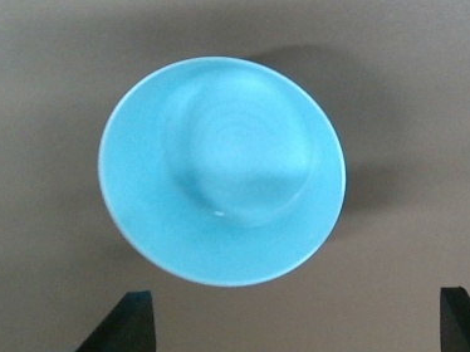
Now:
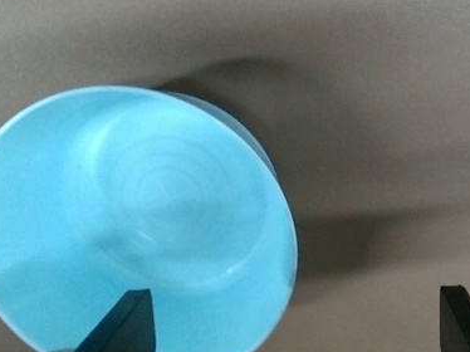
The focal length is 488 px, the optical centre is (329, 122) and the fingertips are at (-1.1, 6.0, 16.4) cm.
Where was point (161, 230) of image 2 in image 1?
[228, 173]
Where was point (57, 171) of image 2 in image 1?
[154, 122]
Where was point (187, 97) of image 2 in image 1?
[269, 69]
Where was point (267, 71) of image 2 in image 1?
[325, 54]
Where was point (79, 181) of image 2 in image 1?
[168, 130]
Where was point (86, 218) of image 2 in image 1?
[172, 159]
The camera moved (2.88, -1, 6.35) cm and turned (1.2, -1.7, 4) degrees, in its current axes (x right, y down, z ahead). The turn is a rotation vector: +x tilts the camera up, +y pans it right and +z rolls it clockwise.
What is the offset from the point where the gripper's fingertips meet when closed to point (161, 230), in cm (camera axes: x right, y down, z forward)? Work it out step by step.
In image 1: (228, 173)
Lens distortion: small
Corrected for the turn = (228, 173) rotated by (-1.2, 1.7, -4) degrees = (247, 189)
Shift in x = 247 - 161 = 86 px
Pixels from centre = 247 - 329 = -82 px
Depth = (focal length * move right - pixels from centre * move ahead) / shift = (488 * 2.88 - (-82) * 6.35) / 86 = (1405.44 - (-520.7)) / 86 = 1926.14 / 86 = 22.4 cm
Right of the camera = (x - centre x) * depth / focal length = (161 - 329) * 22.4 / 488 = -7.7 cm
Down from the camera = (y - centre y) * depth / focal length = (230 - 122) * 22.4 / 488 = 5.0 cm
Offset = (right, down, depth) - fingertips = (-7.7, 5.0, 22.4) - (-1.1, 6.0, 16.4) = (-6.6, -1.0, 6.0) cm
If I closed now, would that point be between the fingertips? no
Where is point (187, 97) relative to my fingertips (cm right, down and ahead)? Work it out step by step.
In image 1: (269, 69)
Lens distortion: small
Corrected for the turn = (269, 69) rotated by (-1.2, 1.7, -4) degrees = (281, 83)
Shift in x = 281 - 187 = 94 px
Pixels from centre = 281 - 329 = -48 px
Depth = (focal length * move right - pixels from centre * move ahead) / shift = (488 * 2.88 - (-48) * 6.35) / 94 = (1405.44 - (-304.8)) / 94 = 1710.24 / 94 = 18.2 cm
Right of the camera = (x - centre x) * depth / focal length = (187 - 329) * 18.2 / 488 = -5.3 cm
Down from the camera = (y - centre y) * depth / focal length = (97 - 122) * 18.2 / 488 = -0.9 cm
Offset = (right, down, depth) - fingertips = (-5.3, -0.9, 18.2) - (-1.1, 6.0, 16.4) = (-4.2, -6.9, 1.8) cm
If I closed now, would that point be between the fingertips? no
